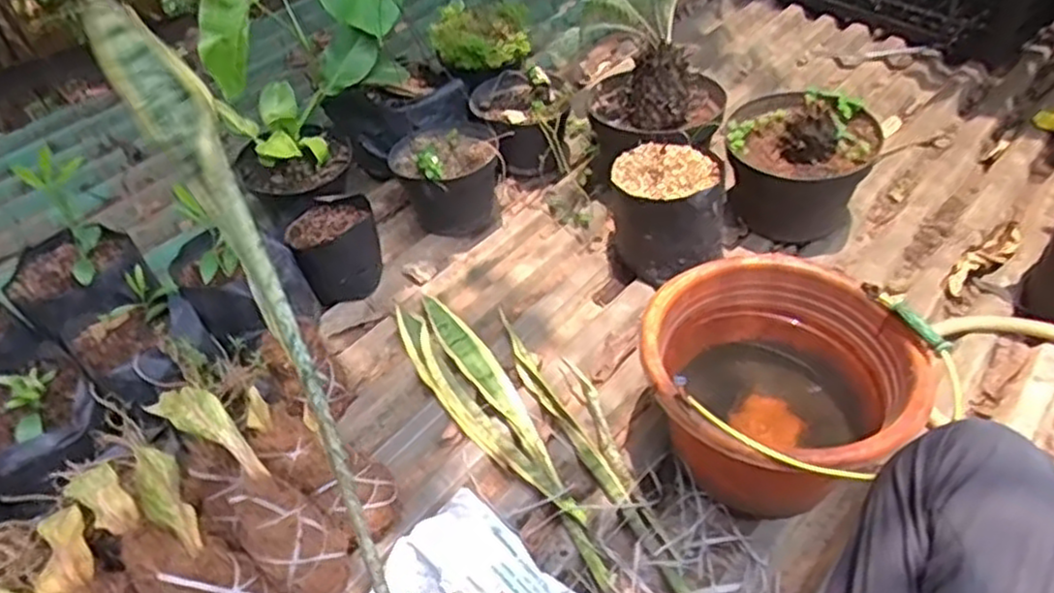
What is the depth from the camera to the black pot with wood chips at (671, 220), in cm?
108.6
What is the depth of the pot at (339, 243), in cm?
112.4
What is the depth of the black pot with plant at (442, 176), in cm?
120.2
